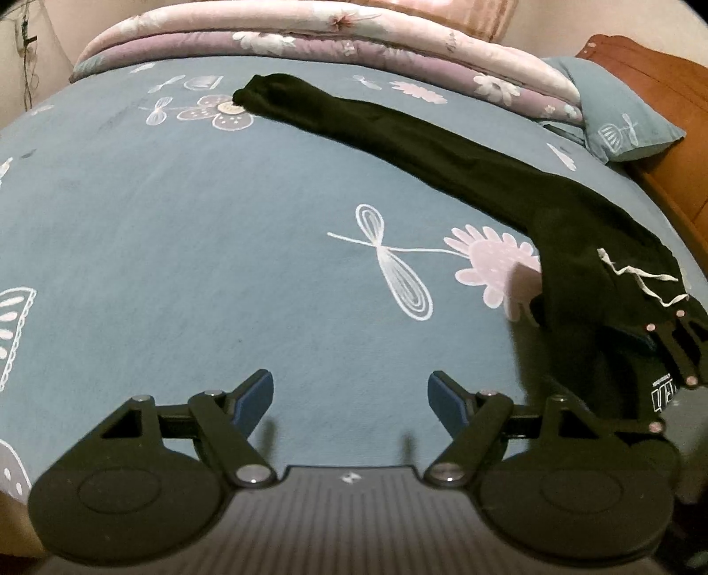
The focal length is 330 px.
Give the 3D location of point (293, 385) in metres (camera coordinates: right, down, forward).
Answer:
(-0.036, 0.054, 0.200)

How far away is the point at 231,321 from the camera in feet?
0.720

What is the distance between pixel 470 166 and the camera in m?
0.431

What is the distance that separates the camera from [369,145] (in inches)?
15.87

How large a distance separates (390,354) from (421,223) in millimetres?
160

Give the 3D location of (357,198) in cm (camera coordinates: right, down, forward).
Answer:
(0.8, -10.5, 33.3)

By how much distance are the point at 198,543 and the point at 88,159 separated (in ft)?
1.632

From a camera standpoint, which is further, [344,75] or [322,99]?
[344,75]

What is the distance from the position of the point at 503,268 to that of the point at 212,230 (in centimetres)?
28.2

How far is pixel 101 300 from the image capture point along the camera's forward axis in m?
0.205

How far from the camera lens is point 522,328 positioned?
0.265 meters

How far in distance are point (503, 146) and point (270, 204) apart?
1.670 feet

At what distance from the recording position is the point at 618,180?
72.1cm

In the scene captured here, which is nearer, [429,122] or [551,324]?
[551,324]

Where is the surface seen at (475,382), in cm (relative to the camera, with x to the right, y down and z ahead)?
(9.1, 6.1, 22.4)

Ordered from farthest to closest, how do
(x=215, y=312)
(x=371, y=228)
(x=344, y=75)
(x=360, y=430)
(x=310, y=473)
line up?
(x=344, y=75), (x=371, y=228), (x=215, y=312), (x=360, y=430), (x=310, y=473)

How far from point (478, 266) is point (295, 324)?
0.610ft

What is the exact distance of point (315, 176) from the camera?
34.9cm

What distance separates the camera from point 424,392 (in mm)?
213

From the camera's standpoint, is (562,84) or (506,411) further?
(562,84)

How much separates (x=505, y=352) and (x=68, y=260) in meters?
0.394

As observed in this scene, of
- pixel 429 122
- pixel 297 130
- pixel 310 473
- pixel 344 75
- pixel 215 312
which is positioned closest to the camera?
pixel 310 473

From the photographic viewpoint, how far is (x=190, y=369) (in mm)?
191
